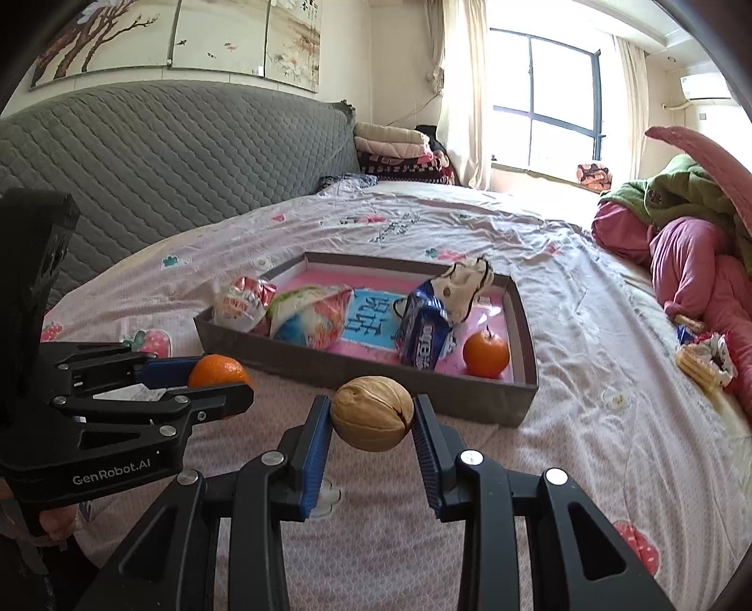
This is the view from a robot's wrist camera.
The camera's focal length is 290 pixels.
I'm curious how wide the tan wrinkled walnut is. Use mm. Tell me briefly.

I'd estimate 32 millimetres.

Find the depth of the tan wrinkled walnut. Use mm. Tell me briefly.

The camera is 101 millimetres from the tan wrinkled walnut.

